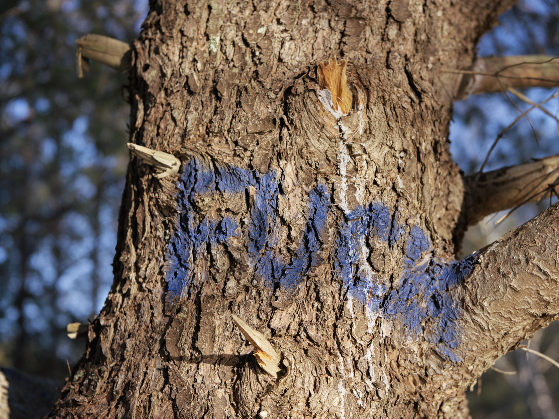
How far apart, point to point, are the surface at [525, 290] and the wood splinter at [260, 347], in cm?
38.0 centimeters

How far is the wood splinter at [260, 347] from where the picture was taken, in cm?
94.5 centimeters

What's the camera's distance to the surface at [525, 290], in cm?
101.5 centimeters

